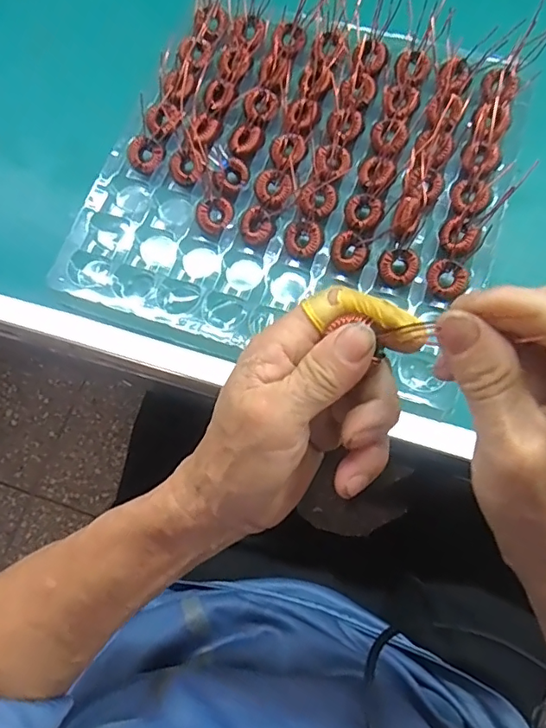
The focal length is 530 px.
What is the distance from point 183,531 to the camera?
24.9 cm

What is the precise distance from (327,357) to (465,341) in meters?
0.055

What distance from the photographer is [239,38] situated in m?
0.425

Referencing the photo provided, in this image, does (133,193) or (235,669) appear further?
(133,193)

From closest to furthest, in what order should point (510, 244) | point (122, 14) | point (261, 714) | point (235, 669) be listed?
point (261, 714)
point (235, 669)
point (510, 244)
point (122, 14)

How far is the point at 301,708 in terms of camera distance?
1.066ft

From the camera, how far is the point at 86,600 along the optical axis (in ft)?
0.884

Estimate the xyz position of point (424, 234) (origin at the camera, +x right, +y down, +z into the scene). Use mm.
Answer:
(106, -90, 369)

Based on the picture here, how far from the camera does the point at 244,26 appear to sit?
1.406 ft

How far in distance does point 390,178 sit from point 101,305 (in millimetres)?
223

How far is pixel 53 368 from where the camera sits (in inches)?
44.72

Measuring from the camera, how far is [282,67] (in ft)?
1.351

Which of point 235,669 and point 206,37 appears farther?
point 206,37

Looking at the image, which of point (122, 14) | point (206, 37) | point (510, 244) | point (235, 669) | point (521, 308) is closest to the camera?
point (521, 308)

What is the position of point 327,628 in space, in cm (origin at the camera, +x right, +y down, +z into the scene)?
(3.8, 18.3, 37.1)

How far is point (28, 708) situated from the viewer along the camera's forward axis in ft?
0.909

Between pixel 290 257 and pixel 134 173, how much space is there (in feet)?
0.457

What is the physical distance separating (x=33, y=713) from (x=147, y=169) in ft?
1.160

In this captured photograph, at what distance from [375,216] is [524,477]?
0.231 meters

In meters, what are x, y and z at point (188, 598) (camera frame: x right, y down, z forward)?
(-0.063, 0.175, 0.398)

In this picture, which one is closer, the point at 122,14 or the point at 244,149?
the point at 244,149

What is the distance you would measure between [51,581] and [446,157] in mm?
369

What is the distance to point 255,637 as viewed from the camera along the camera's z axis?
14.94 inches
